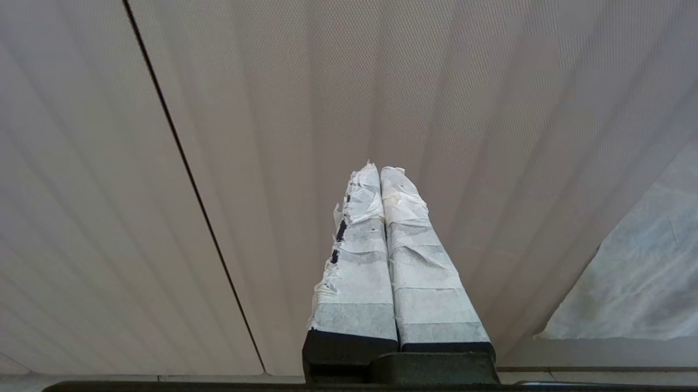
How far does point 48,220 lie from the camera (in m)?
0.727

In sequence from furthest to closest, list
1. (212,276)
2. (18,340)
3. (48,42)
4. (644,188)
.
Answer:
(18,340) > (212,276) > (644,188) > (48,42)

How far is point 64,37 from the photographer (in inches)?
19.37

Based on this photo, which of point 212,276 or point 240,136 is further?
point 212,276

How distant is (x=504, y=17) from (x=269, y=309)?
2.816 ft

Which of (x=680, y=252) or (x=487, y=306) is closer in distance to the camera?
(x=680, y=252)

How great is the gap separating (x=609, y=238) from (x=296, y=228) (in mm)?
718

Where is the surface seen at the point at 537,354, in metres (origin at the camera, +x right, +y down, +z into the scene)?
(0.559, 0.461, 1.058)

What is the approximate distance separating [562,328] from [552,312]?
0.119 metres

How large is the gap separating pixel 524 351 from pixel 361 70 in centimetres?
102.9

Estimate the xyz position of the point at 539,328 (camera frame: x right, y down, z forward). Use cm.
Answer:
(58.2, 39.6, 109.2)

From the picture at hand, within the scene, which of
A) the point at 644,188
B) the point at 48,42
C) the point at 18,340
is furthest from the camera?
the point at 18,340

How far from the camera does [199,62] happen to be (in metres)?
0.517

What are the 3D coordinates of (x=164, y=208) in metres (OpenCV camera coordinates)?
(-0.376, 0.016, 0.711)

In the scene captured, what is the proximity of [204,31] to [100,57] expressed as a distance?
0.543ft

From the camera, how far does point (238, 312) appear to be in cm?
98.2

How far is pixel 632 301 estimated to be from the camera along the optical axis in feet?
3.072

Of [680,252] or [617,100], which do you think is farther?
[680,252]

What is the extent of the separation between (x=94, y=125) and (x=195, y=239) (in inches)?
11.68

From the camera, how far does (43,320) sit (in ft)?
3.266

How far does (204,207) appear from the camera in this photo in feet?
2.327

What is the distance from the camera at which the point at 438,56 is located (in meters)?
0.517

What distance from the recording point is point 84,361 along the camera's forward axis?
1173 mm
